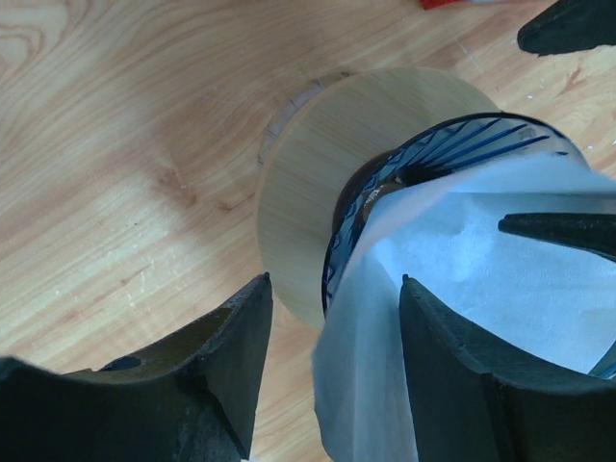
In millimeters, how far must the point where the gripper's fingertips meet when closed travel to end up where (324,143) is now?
51

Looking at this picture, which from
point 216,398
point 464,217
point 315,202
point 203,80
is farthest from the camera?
point 203,80

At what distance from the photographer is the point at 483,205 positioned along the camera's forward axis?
0.437 feet

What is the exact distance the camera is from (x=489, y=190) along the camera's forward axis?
0.128 m

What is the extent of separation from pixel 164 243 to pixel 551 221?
21.6cm

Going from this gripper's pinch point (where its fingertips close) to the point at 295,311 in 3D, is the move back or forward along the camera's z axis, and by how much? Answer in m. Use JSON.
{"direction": "forward", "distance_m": 0.021}

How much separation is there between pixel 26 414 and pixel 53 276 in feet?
0.817

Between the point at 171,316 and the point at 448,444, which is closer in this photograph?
the point at 448,444

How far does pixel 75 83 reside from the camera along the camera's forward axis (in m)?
0.223

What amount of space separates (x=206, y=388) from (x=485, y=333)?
61 mm

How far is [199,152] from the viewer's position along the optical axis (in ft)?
0.812

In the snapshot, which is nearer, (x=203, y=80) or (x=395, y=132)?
(x=395, y=132)

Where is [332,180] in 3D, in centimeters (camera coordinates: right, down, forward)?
(0.9, -1.9, 15.6)

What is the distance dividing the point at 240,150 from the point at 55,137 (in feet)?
0.315

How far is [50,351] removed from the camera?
267 millimetres

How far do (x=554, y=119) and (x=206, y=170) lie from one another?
0.250 metres

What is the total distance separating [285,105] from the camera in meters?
0.249

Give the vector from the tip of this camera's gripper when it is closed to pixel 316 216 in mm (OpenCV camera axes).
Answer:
(-7, -24, 11)

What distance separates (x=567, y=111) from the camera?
293 millimetres

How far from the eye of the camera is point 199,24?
226mm

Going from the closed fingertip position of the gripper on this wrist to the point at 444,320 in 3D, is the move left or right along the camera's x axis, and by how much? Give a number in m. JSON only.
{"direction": "right", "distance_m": 0.023}

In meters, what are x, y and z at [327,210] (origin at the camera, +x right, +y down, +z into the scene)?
(0.008, -0.008, 0.160)

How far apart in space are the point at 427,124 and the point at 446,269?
0.184ft

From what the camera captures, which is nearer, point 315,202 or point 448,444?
point 448,444

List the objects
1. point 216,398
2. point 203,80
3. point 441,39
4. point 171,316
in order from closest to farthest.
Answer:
point 216,398, point 203,80, point 441,39, point 171,316

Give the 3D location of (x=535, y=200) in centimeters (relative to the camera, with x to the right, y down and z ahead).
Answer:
(7.1, -1.0, 12.5)

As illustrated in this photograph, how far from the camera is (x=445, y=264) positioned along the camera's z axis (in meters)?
0.146
